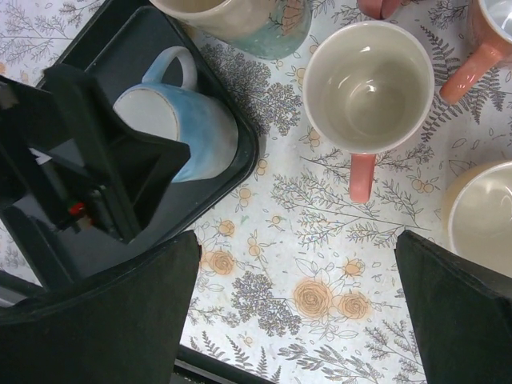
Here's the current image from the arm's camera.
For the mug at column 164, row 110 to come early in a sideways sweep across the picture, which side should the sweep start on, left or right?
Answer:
left
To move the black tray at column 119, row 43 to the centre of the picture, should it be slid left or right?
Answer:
right
